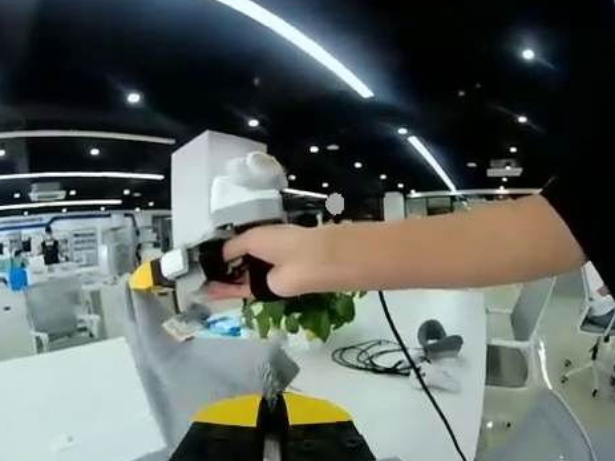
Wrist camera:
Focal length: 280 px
Q1. In this picture, how far from the camera is point (x=104, y=287)?
a) 3.19 m b) 2.11 m c) 1.40 m d) 0.92 m
A1. b

Q2. is point (x=242, y=280) behind point (x=223, y=73) depth-wise
a) Yes b) No
A2. b

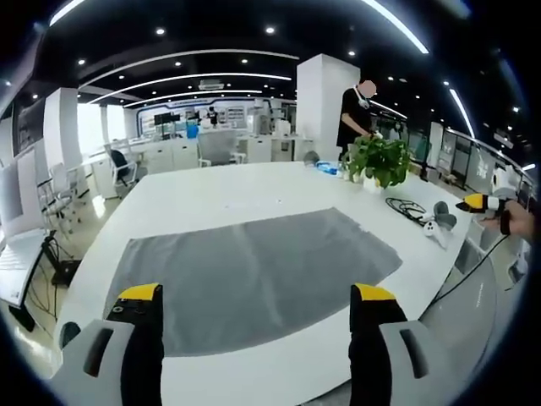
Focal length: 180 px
Q3. In this picture, how far from the camera is point (x=319, y=340)?
a) 0.11 m b) 0.22 m
A3. b

Q4. is point (x=176, y=274) behind point (x=135, y=92) depth-wise
a) Yes b) No
A4. b

